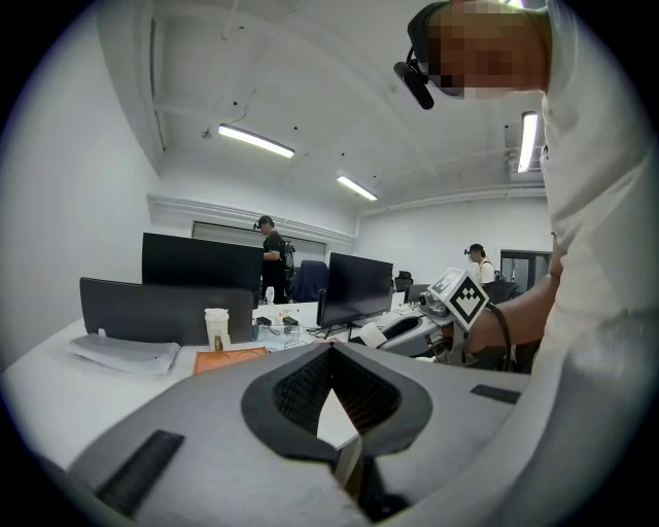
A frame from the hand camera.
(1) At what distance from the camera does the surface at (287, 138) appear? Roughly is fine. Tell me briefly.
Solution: Its depth is about 2.4 m.
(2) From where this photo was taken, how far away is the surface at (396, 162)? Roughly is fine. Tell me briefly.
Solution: That's 2.9 m.
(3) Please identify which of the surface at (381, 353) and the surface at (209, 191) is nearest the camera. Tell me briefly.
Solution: The surface at (381, 353) is the nearer one.
